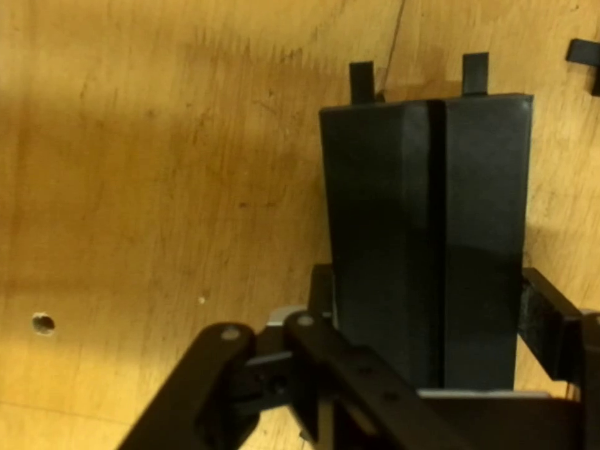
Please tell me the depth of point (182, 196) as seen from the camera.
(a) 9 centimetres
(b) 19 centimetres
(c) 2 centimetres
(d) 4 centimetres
b
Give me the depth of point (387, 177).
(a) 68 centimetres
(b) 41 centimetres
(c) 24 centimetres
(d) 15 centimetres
d
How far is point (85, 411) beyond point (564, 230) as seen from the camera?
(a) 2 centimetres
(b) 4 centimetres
b
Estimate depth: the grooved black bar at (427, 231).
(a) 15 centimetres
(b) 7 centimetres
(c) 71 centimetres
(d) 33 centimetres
a
